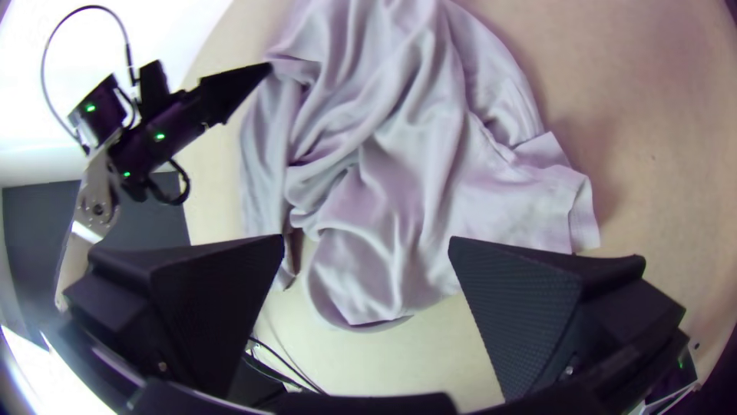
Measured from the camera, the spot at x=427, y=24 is 15.6 cm away.
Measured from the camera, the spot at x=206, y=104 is 21.2 cm away.
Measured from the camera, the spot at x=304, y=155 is 24.4 cm away.
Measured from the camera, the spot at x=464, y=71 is 16.7 cm away.
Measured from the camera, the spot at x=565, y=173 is 11.5 cm away.
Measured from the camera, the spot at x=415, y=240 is 17.7 cm away.
